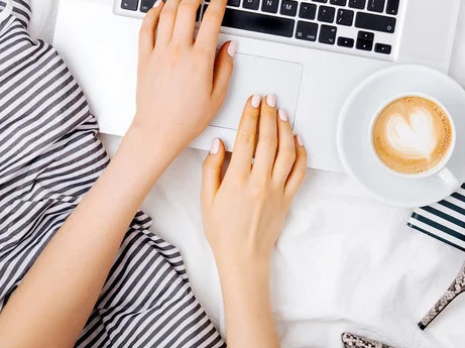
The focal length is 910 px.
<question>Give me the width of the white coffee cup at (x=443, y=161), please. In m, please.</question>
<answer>0.076 m</answer>
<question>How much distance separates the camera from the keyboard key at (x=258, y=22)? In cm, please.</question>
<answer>89.0 cm</answer>
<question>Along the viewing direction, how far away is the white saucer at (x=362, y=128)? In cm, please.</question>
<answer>89.2 cm</answer>
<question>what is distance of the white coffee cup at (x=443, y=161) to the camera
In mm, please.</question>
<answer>843 mm</answer>
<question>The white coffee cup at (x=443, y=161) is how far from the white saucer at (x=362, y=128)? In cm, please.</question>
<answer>9.2 cm</answer>
